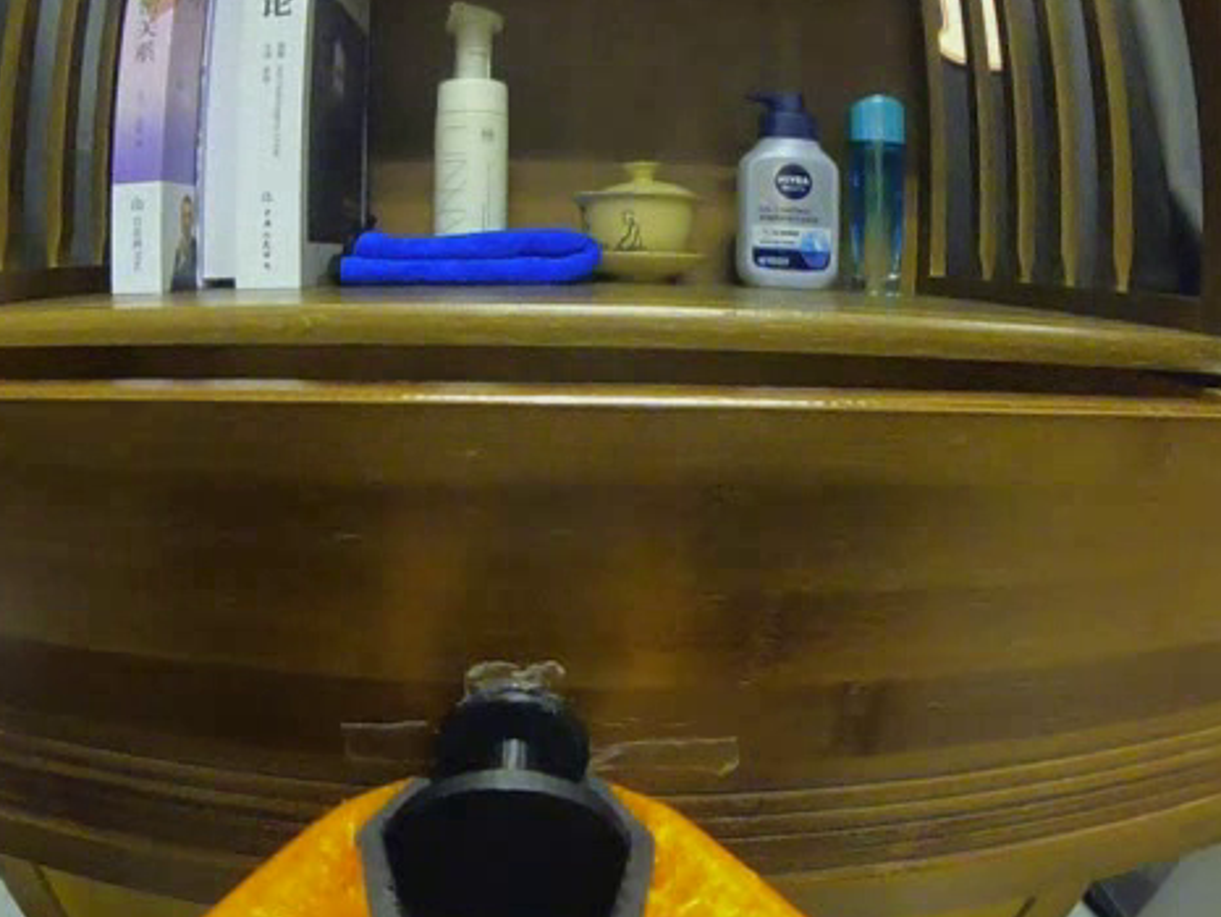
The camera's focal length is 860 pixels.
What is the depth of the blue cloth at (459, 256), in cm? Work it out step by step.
Physical span ≈ 13.5 cm
Opposite edges: (347, 256), (598, 256)
Span in the image = 598 − 347 = 251 px
Depth = focal length × physical span ÷ span in the image = 860 × 13.5 ÷ 251 = 46.3 cm
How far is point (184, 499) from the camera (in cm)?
15.2
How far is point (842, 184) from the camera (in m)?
0.511
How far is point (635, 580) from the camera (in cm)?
15.4
